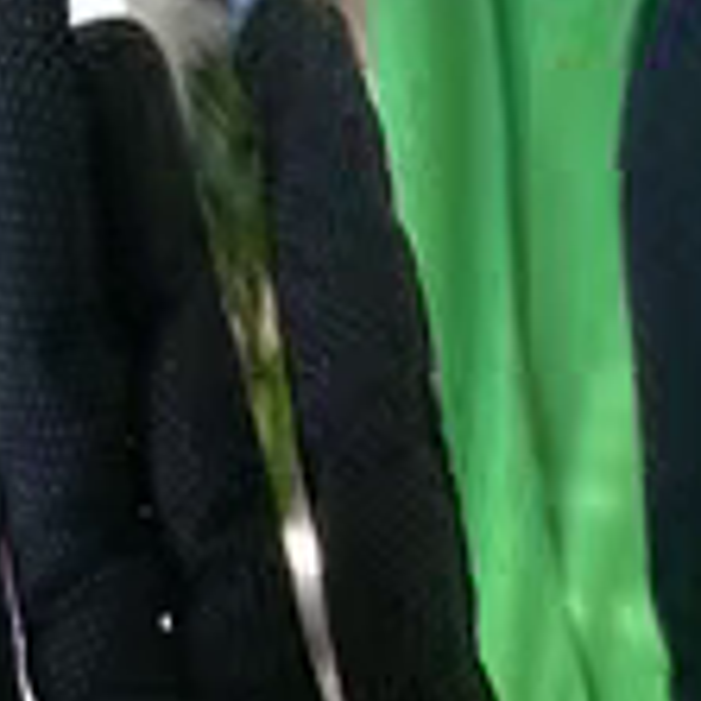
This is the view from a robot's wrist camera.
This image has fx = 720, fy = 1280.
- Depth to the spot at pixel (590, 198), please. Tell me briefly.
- Maybe 1.32 m.
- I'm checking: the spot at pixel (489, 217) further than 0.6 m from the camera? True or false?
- true
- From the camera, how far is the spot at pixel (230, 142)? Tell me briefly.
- The spot at pixel (230, 142) sits about 2.97 m away.
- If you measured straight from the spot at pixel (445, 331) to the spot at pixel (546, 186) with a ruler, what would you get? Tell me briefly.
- Estimated: 0.23 m.
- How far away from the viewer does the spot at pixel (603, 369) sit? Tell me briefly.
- I'd estimate 1.32 m.
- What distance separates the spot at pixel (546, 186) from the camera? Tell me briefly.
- Estimated at 1.34 m.
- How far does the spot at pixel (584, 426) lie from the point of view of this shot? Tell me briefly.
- Roughly 1.33 m from the viewpoint.
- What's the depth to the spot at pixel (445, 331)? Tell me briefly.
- The spot at pixel (445, 331) sits about 1.41 m away.
